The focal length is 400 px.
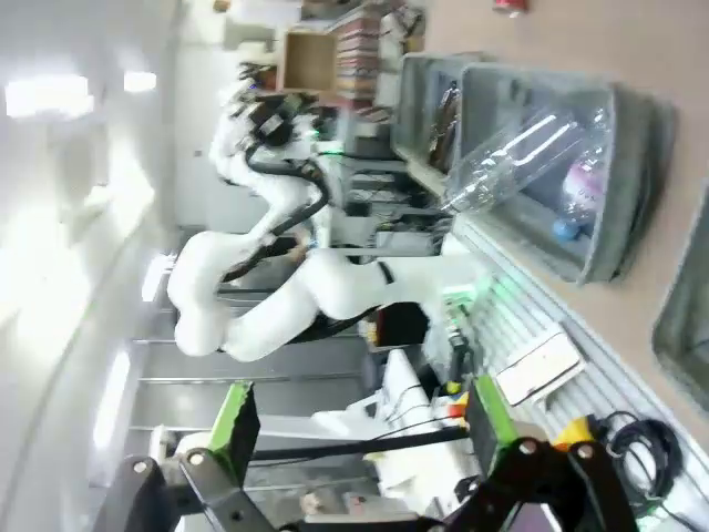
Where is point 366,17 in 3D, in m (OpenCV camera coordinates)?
(0.059, -1.316, 1.744)

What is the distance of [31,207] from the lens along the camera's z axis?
1.787 meters

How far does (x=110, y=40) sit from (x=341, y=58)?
7.621 feet

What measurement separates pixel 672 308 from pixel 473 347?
2.326 feet

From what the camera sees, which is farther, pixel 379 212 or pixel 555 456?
pixel 379 212

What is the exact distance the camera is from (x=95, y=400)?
8.273 ft

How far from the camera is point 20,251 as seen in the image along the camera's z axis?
167.3 cm

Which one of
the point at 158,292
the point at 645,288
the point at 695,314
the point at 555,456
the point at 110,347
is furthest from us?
the point at 158,292

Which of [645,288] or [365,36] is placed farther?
[365,36]

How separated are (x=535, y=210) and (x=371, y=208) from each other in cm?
184.8

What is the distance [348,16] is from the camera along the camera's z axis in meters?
1.987

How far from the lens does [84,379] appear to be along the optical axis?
237.7 centimetres

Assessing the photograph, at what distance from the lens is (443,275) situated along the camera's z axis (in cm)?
92.7

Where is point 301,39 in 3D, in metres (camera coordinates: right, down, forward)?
(-0.337, -1.500, 2.223)

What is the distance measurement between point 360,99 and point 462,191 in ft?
5.410

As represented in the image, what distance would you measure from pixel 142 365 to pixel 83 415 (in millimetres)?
1187

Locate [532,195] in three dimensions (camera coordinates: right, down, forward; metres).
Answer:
(0.259, -0.114, 0.533)

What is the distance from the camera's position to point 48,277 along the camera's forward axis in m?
1.991

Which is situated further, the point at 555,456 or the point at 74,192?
the point at 74,192

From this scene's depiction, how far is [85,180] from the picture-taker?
257.1 cm

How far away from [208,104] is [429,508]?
6.112 meters

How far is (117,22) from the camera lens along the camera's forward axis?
2.705 m

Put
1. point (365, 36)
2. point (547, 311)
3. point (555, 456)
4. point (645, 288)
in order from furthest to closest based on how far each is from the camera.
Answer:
point (365, 36) > point (547, 311) > point (645, 288) > point (555, 456)
